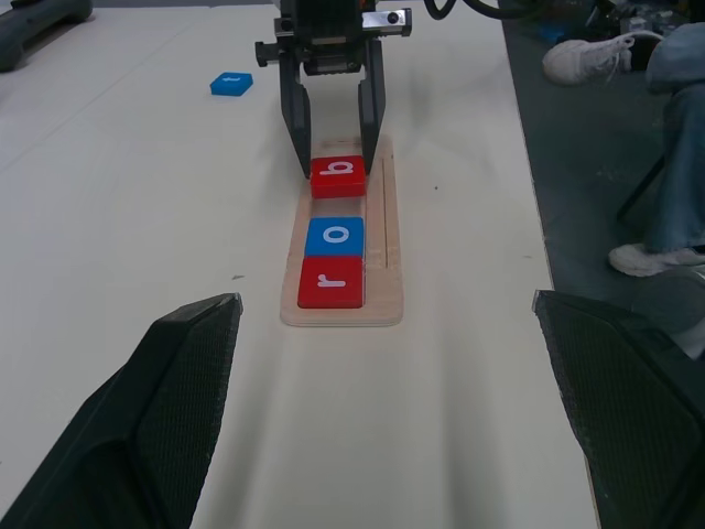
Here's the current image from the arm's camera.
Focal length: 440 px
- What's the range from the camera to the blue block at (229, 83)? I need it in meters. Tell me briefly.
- In camera coordinates, the blue block at (229, 83) has a depth of 0.391 meters.
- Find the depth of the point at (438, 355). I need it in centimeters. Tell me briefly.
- The depth of the point at (438, 355) is 19.3 centimeters.
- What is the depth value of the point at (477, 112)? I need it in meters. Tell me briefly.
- From where the picture was taken, the point at (477, 112) is about 0.339 meters away.
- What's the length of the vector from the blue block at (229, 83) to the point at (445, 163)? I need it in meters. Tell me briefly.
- From the blue block at (229, 83) to the point at (445, 163) it is 0.221 meters.
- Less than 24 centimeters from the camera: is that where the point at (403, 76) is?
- No
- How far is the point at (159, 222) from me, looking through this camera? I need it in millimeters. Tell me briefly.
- Looking through the camera, the point at (159, 222) is about 270 millimeters away.
